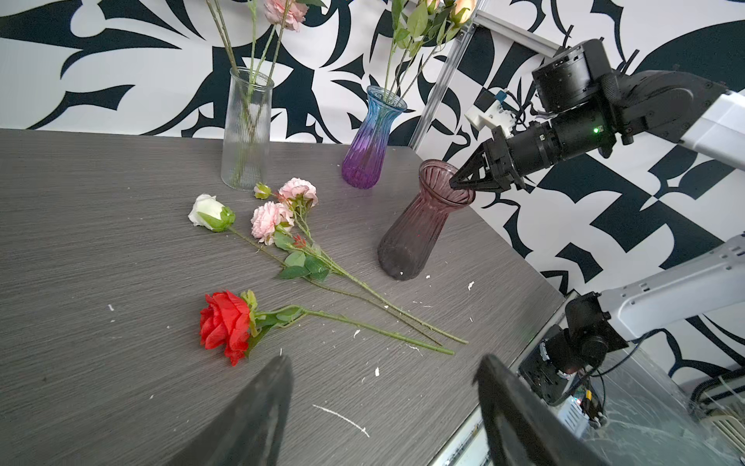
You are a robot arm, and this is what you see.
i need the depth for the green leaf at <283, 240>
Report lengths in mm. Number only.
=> 460
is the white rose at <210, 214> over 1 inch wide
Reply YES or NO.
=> YES.
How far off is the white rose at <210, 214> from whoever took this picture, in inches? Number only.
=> 16
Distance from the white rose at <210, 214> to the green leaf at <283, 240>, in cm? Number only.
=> 12
